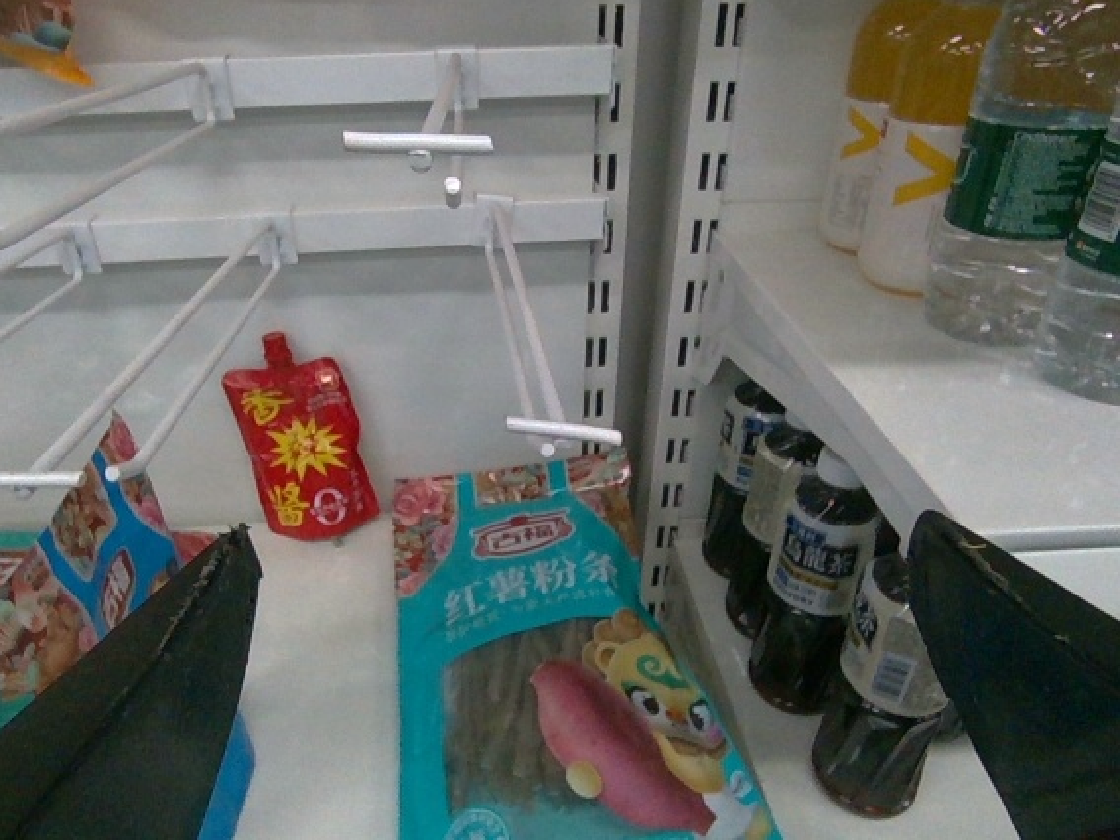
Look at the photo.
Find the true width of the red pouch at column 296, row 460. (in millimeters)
In reality, the red pouch at column 296, row 460 is 92 mm wide.
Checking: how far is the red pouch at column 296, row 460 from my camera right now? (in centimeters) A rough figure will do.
The red pouch at column 296, row 460 lies at roughly 63 cm from the camera.
